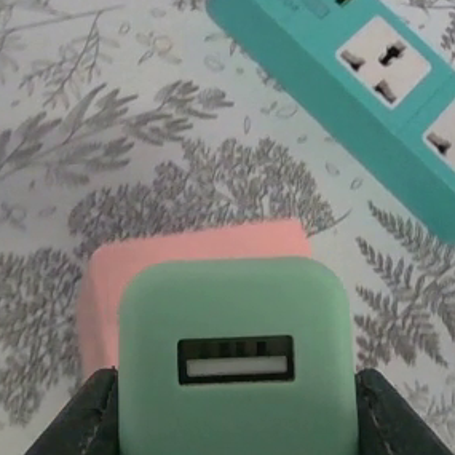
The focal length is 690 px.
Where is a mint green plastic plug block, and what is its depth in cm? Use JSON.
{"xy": [238, 407], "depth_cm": 7.4}
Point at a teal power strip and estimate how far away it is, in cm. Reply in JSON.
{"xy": [369, 80], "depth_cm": 28.8}
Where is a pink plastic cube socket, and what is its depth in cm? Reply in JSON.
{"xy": [262, 240], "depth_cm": 18.5}
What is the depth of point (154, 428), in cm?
7.4
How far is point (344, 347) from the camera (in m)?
0.08
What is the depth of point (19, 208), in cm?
25.9
